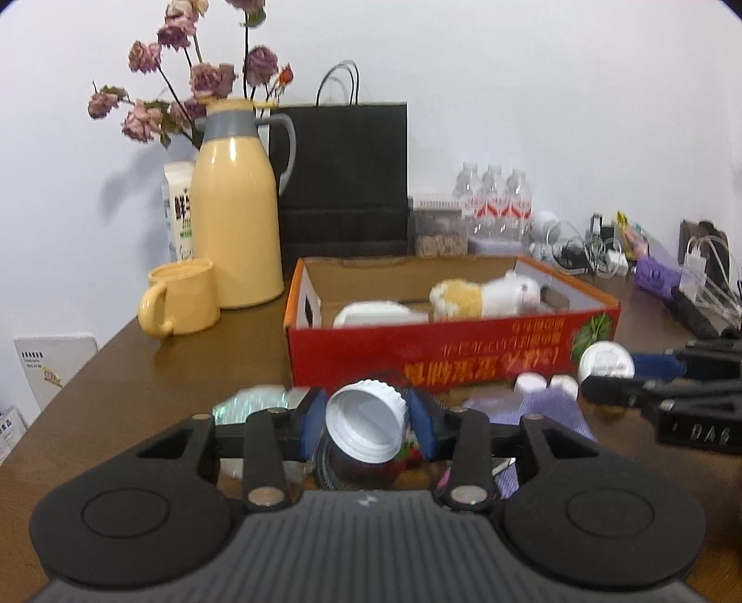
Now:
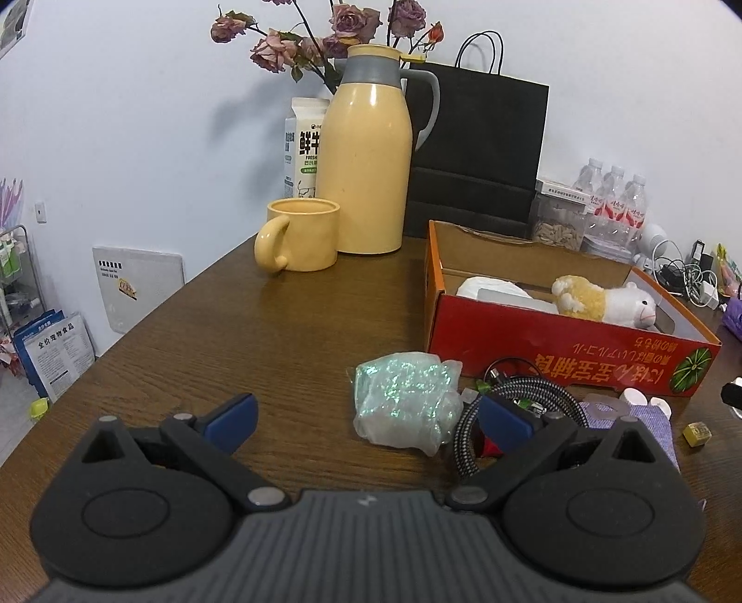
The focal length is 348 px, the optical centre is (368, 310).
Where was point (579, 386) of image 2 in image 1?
[464, 386]
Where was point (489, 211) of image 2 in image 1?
[367, 237]
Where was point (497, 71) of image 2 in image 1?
[355, 99]
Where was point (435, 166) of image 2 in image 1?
[306, 206]
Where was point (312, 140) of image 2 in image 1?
[186, 204]
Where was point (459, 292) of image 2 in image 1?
[332, 323]
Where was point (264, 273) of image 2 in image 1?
[155, 340]
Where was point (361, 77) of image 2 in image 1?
[220, 134]
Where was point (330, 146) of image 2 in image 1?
[200, 206]
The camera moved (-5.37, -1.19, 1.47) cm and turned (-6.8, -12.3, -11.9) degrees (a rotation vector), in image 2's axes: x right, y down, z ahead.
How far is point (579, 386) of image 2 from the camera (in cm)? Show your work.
Same point in image 1: (464, 386)
Lens distortion: too large to triangulate
Depth: about 26.3 cm
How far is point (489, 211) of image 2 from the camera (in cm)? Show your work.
Same point in image 1: (367, 237)
Lens distortion: too large to triangulate
Depth: about 58.1 cm
